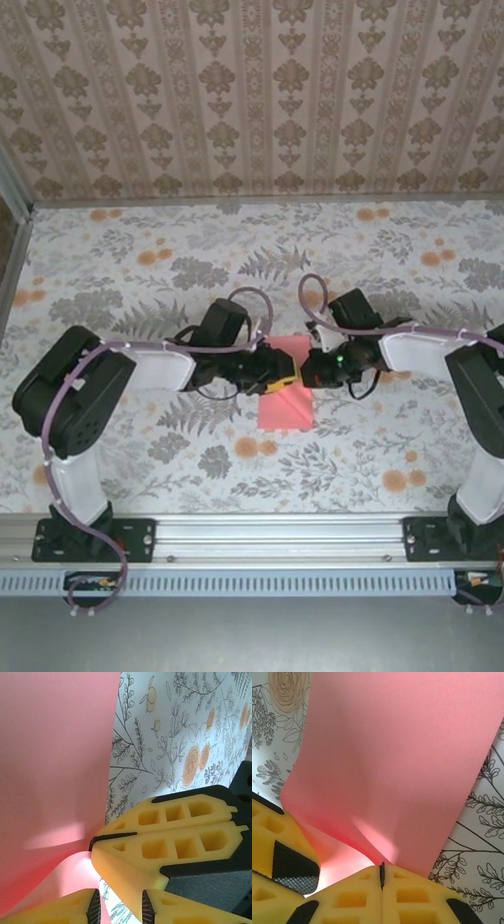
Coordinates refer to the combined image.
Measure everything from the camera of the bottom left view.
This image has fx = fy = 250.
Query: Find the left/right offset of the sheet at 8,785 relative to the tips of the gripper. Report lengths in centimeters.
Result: 3.8 cm left.
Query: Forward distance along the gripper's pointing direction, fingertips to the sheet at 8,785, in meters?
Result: Close to 0.007 m.
